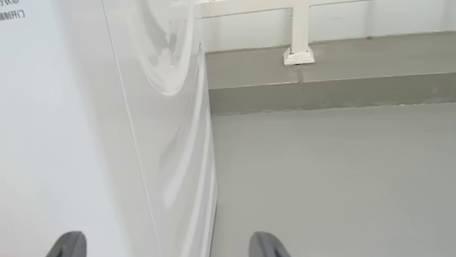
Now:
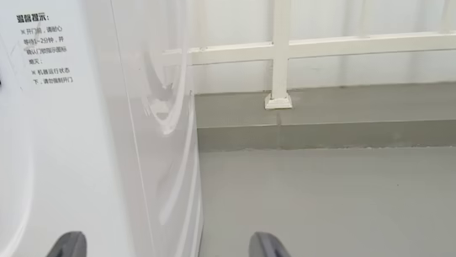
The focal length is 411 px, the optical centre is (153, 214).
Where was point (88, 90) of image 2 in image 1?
[48, 28]
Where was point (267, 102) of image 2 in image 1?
[287, 57]
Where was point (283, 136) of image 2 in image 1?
[303, 95]
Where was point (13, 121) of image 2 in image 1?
out of view
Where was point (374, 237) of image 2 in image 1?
[411, 206]
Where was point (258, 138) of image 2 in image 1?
[276, 98]
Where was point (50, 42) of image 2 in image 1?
out of view
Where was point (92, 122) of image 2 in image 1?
[59, 76]
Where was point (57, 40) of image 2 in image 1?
out of view
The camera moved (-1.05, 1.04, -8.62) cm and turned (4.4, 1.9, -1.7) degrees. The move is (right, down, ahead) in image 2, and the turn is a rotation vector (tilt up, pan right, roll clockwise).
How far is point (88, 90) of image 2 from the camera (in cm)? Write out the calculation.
Same point in image 1: (48, 28)
Lens distortion: small
Without the rotation = (48, 28) rotated by (-4.4, -1.9, 1.7) degrees = (42, 60)
Parallax in x = 42 − 88 = -46 px
Pixels from centre = 42 − 153 = -111 px
Depth = (focal length × move right − pixels from centre × move ahead) / parallax = (411 × (-1.05) − (-111) × (-8.62)) / (-46) = (-431.55 − 956.82) / (-46) = -1388.37 / (-46) = 30.2 cm
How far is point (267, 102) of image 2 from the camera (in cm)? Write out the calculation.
Same point in image 1: (287, 57)
Lens distortion: small
Without the rotation = (287, 57) rotated by (-4.4, -1.9, 1.7) degrees = (273, 97)
Parallax in x = 273 − 267 = 6 px, too small to triangulate
Depth ≈ 125.6 cm
